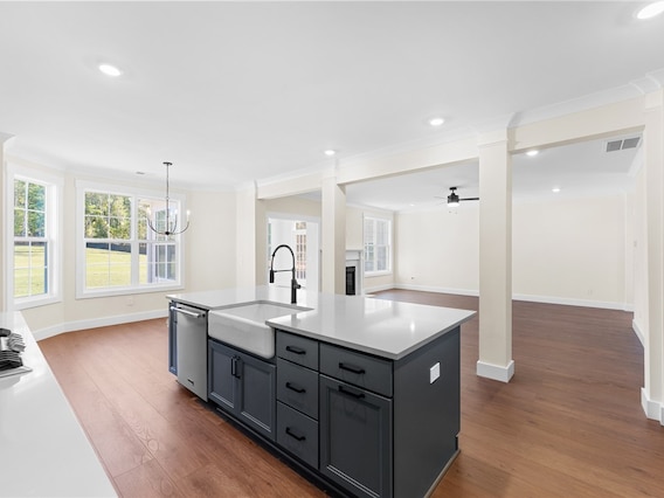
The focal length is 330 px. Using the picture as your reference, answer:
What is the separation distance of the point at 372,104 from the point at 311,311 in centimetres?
193

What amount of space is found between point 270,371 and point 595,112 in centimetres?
338

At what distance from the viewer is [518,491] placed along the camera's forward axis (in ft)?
5.99

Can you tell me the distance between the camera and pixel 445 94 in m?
2.74

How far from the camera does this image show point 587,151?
4.27m

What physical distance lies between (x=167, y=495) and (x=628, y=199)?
27.8ft

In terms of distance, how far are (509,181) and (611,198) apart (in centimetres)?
573

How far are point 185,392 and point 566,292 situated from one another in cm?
829

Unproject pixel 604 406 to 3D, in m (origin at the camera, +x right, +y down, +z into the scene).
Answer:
(2.36, 1.36, 2.78)

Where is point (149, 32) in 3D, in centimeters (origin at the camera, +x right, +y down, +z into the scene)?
(-111, -131, 198)

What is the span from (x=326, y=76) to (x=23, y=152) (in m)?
4.47

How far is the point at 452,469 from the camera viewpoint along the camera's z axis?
2.02 meters

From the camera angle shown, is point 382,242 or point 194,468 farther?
point 382,242

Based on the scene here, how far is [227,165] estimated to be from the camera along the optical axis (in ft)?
16.8

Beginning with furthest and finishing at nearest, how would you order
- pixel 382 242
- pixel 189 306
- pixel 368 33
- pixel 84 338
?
1. pixel 382 242
2. pixel 84 338
3. pixel 189 306
4. pixel 368 33

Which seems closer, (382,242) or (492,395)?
(492,395)

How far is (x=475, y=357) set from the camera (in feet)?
13.1

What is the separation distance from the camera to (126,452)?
220 cm

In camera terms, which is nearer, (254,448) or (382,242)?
(254,448)

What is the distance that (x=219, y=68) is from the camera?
7.83 ft

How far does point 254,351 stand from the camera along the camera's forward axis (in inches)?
87.2

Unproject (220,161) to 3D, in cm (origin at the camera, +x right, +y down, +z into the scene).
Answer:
(-168, -131, 492)

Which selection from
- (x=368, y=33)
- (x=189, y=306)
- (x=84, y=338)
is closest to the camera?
(x=368, y=33)
